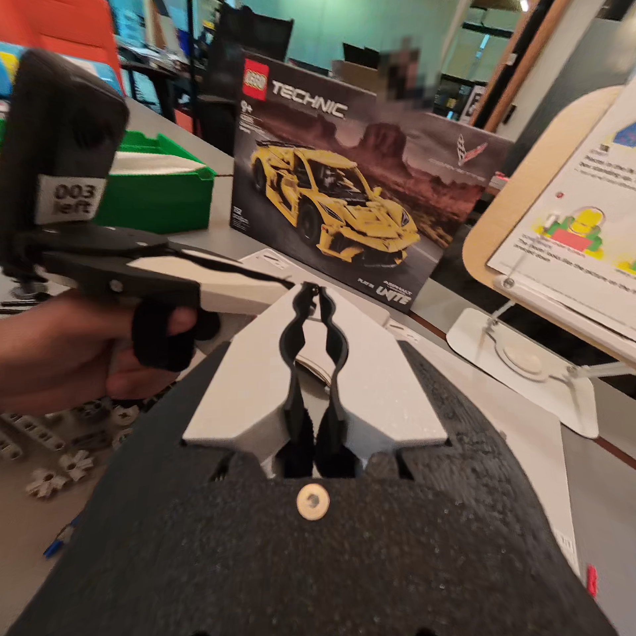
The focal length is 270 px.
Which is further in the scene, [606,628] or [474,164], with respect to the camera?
[474,164]

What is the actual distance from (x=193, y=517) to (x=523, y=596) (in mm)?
53

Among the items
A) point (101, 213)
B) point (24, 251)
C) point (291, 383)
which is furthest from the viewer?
point (101, 213)

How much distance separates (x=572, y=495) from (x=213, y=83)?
1816 mm

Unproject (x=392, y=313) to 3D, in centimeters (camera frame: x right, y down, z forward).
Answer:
(12.8, -0.7, 45.6)

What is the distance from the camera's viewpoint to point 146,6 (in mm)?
3598

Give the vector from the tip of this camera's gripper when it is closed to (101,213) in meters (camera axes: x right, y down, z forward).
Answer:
(-0.300, -0.131, 0.219)

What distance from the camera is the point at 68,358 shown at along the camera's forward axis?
0.514 ft

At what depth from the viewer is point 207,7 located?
438.9 cm

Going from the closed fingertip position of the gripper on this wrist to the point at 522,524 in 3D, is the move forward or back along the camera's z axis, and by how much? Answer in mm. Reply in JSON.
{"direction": "back", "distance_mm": 103}

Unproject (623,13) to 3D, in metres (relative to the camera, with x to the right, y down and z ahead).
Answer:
(2.768, -2.756, 2.414)

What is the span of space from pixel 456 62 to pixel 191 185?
502.5 cm

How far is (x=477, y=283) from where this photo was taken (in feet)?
7.088

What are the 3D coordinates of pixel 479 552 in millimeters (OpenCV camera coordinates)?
(26, 38, 43)

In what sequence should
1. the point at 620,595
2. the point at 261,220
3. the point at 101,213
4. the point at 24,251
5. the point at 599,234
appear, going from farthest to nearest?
1. the point at 261,220
2. the point at 101,213
3. the point at 599,234
4. the point at 620,595
5. the point at 24,251

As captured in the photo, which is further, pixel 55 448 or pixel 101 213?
pixel 101 213

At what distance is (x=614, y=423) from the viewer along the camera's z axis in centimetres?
39.3

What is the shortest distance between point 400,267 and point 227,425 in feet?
1.330

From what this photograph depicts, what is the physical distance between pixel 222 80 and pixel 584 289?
1615 mm

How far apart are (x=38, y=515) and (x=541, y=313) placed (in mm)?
507

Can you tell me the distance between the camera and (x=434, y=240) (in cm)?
38.6

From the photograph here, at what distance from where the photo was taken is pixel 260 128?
0.413 m

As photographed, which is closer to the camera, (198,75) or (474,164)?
(474,164)

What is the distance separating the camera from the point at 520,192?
33.1 centimetres

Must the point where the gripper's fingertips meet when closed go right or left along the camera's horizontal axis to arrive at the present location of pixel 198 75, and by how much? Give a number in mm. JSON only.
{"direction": "left", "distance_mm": 1106}

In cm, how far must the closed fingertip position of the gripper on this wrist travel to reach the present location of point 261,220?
39.4

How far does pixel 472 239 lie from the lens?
14.20 inches
